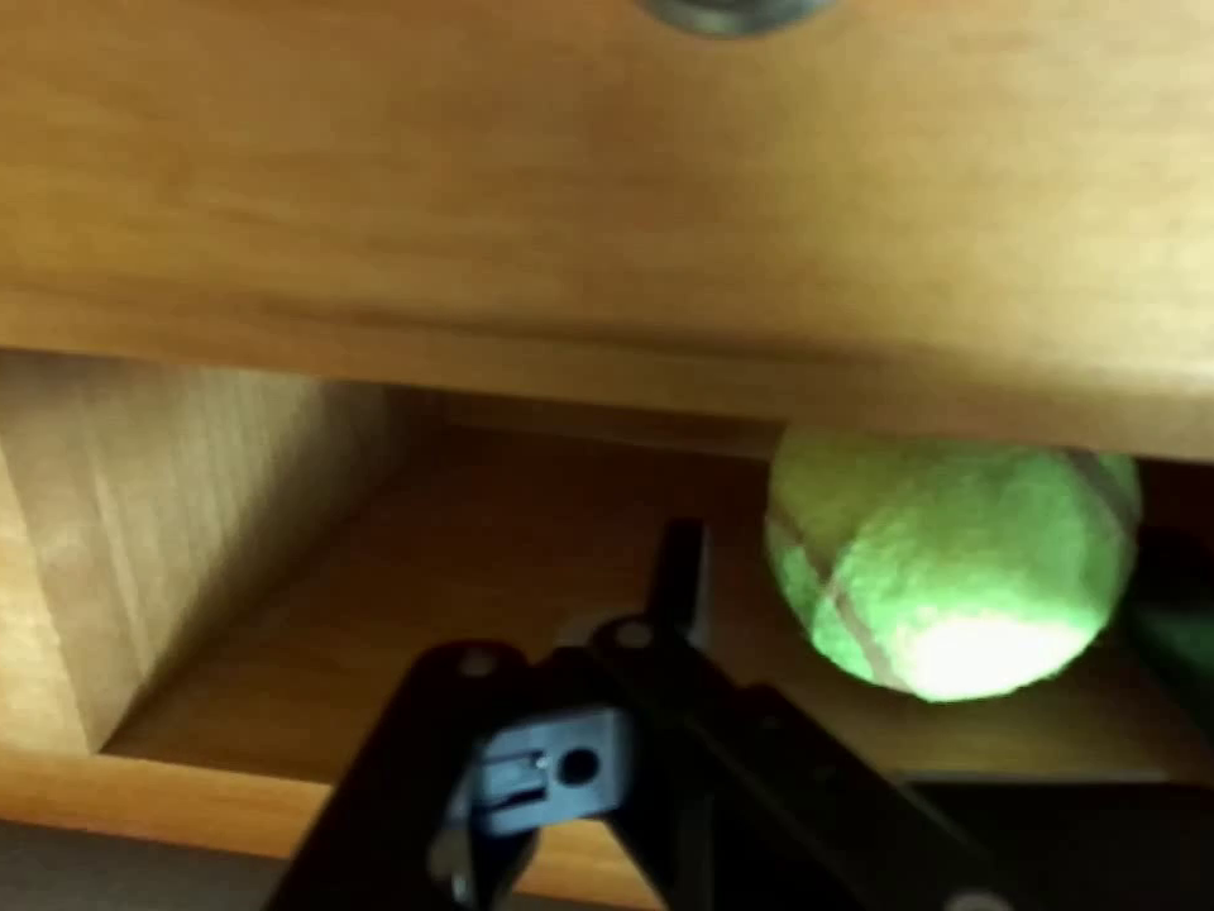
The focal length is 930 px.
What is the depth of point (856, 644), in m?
0.157
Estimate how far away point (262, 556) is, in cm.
18.8
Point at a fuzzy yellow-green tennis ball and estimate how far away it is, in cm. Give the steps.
Location: (957, 558)
Opposite edges: (767, 556), (1125, 586)
Apparent size = sqrt((1125 - 767)**2 + (586 - 556)**2) = 359 px
True size ~ 6.1 cm
Depth = focal length * true size / apparent size = 930 * 6.1 / 359 = 15.8 cm
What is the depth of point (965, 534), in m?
0.147
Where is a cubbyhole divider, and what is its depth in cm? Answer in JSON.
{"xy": [41, 570], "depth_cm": 13.4}
